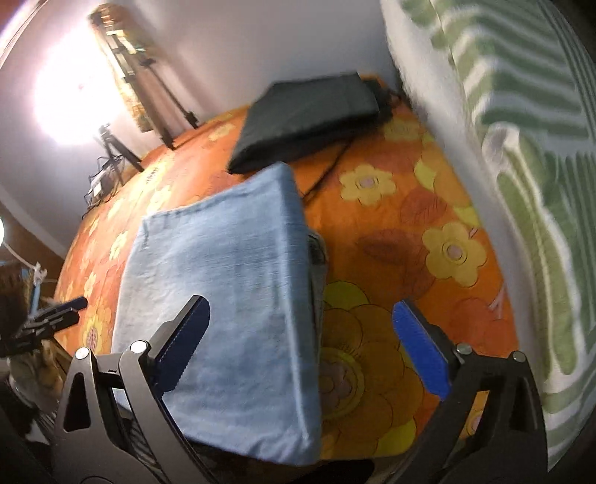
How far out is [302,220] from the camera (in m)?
0.176

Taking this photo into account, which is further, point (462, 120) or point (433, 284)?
point (462, 120)

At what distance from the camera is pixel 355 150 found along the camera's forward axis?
0.292 metres

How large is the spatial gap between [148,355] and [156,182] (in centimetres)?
49.9

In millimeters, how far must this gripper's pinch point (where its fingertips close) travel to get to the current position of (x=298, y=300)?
19

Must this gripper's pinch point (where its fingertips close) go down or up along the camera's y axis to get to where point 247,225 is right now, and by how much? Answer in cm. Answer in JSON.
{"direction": "up", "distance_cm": 4.6}

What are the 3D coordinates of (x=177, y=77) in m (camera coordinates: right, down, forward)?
(-0.312, -0.408, 0.427)

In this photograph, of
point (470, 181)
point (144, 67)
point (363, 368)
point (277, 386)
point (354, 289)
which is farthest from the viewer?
point (144, 67)

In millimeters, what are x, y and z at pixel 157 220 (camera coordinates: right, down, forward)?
(-187, -22, 263)

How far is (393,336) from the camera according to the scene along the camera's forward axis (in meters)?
0.163

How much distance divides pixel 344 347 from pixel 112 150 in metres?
0.750

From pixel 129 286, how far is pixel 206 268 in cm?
13.5

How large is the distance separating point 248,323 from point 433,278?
0.516 ft

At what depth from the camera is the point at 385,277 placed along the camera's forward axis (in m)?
0.192

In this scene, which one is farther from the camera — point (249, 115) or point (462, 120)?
point (249, 115)

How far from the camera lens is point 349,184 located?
10.36 inches

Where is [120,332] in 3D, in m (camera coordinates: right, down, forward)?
(-0.208, 0.111, 0.191)

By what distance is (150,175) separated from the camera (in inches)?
19.20

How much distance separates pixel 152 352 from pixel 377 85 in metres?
0.449

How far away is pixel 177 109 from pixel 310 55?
1.241 feet

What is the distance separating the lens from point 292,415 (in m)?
0.115

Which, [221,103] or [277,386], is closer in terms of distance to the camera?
[277,386]

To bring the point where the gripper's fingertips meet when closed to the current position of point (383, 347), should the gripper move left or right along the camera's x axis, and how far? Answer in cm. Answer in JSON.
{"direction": "right", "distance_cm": 6.6}

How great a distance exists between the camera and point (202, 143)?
18.20 inches

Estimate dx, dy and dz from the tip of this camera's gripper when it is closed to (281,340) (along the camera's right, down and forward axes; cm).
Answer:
(-1.3, 3.0, 1.0)

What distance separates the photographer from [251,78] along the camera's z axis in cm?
45.9

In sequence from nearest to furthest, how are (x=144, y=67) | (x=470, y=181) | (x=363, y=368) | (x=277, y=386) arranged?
(x=277, y=386)
(x=363, y=368)
(x=470, y=181)
(x=144, y=67)
